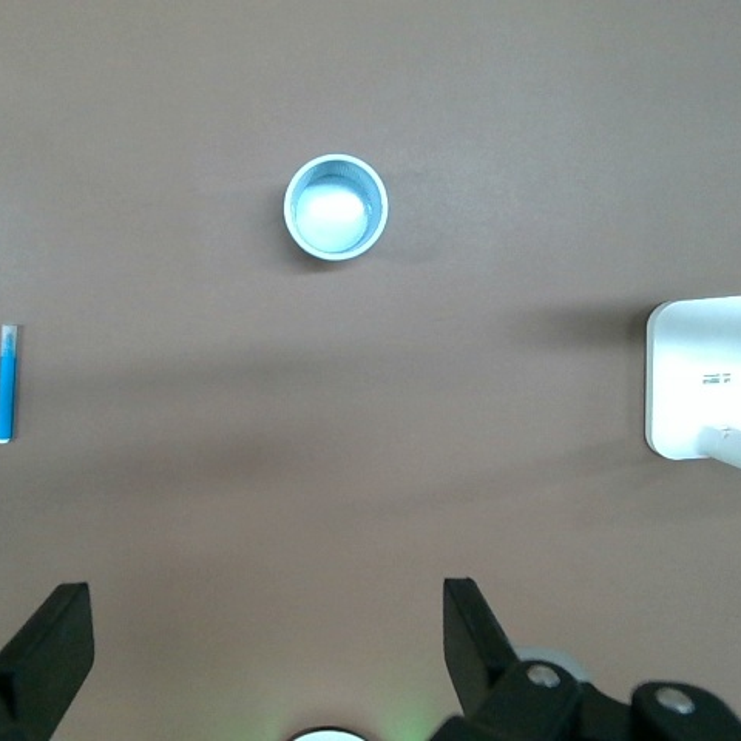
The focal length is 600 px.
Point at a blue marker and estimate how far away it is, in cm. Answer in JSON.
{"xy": [11, 332], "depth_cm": 63.8}
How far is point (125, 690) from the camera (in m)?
0.717
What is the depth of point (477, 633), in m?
0.120
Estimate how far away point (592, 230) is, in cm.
60.6
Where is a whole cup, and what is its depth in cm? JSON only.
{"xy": [337, 207], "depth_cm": 60.1}
